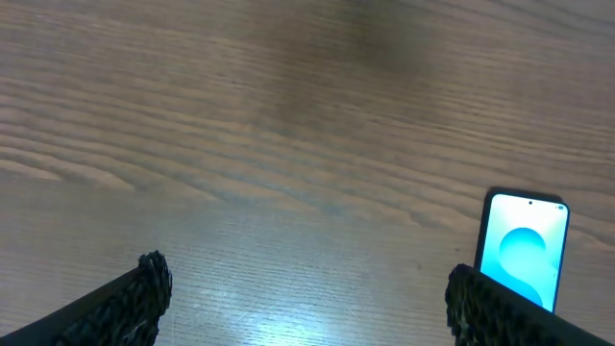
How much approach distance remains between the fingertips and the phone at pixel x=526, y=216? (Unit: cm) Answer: 16.0 cm.
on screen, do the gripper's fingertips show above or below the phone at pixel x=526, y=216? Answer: Below.
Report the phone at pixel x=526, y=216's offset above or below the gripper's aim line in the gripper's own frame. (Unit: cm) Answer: 8.3 cm down.
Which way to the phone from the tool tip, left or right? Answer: Right.
